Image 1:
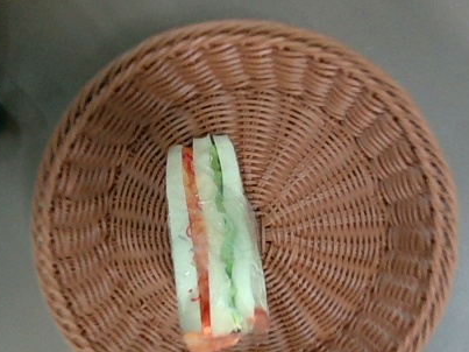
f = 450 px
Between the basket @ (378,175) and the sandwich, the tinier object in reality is the sandwich.
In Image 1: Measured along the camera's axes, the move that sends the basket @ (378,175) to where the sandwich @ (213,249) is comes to 0.116 m left, 0.052 m down and 0.070 m back.
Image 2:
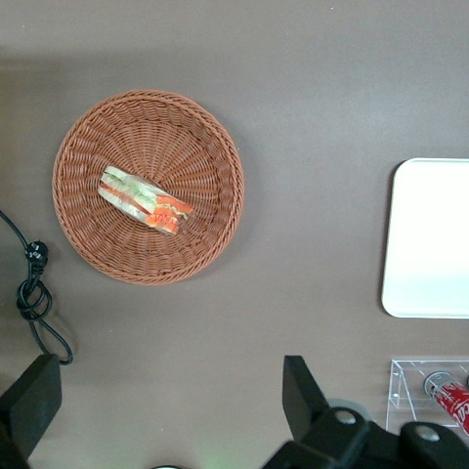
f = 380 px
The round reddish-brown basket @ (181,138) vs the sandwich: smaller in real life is the sandwich.
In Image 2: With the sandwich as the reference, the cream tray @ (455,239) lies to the right in the picture.
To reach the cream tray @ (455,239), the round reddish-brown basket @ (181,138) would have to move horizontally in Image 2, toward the right.
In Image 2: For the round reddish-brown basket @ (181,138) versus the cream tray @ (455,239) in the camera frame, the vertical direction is up.
